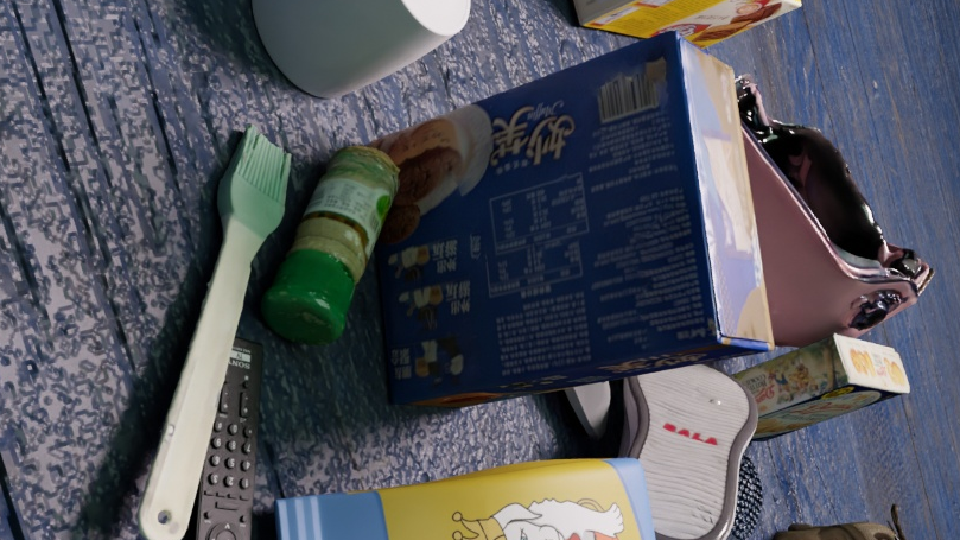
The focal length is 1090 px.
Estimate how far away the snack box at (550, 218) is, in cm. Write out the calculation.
Edges: (376, 259), (752, 193)
Real size ≈ 20.5 cm
Size in pixels = sqrt((752 - 376)^2 + (259 - 193)^2) = 382 px
Distance = focal length * real size / size in pixels = 1090 * 20.5 / 382 = 58.5 cm
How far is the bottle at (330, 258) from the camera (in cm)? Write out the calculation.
Edges: (380, 150), (290, 341)
Real size ≈ 10.8 cm
Size in pixels = sqrt((380 - 290)^2 + (341 - 150)^2) = 211 px
Distance = focal length * real size / size in pixels = 1090 * 10.8 / 211 = 55.8 cm
